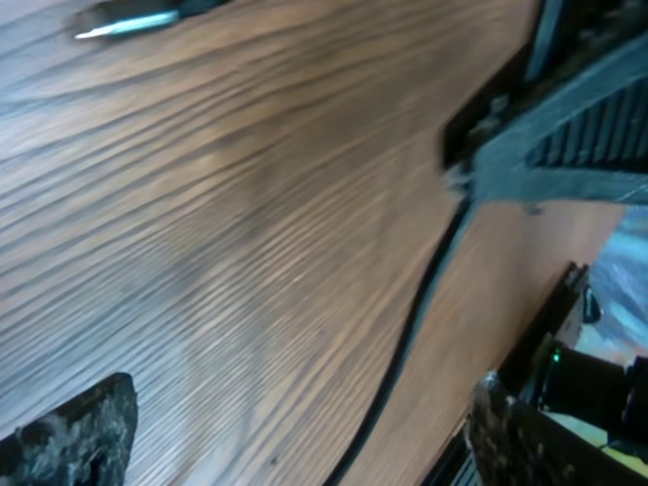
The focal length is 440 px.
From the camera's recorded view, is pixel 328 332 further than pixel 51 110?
Yes

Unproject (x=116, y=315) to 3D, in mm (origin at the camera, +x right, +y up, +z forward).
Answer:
(-75, -26, 155)

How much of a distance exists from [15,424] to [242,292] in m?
0.093

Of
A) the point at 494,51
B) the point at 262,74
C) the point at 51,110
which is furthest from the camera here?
the point at 494,51

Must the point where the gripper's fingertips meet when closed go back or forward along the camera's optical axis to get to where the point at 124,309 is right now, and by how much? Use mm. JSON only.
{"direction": "forward", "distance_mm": 61}

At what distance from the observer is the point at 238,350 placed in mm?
197

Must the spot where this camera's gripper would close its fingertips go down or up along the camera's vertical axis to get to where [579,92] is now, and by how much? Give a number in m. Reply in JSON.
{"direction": "up", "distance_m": 0.068}

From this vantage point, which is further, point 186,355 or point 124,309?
point 186,355

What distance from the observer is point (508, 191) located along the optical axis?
0.370 ft

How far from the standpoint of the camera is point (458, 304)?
0.343m

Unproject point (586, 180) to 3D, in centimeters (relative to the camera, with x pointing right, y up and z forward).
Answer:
(7.0, 1.7, 11.8)

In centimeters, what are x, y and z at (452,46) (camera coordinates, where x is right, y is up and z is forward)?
(7.9, 12.0, 27.0)

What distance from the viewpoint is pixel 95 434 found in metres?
0.077

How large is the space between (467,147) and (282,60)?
109mm

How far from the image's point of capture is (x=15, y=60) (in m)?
0.120

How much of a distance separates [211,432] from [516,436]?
155 mm

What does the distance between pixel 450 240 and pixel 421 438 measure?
0.158 metres

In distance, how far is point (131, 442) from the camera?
0.094 meters

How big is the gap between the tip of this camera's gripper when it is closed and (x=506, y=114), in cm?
8.0

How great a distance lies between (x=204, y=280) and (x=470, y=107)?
12.0cm

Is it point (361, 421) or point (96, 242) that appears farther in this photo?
point (361, 421)

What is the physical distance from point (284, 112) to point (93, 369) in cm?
12.6

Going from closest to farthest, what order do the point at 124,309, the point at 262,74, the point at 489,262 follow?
1. the point at 124,309
2. the point at 262,74
3. the point at 489,262

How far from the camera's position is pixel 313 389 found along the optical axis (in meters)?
0.240

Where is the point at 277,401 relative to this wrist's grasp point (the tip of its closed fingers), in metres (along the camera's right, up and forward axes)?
(-0.020, -0.047, 0.127)

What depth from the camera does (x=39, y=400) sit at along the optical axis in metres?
0.142

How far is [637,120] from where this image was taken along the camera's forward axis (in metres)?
0.118
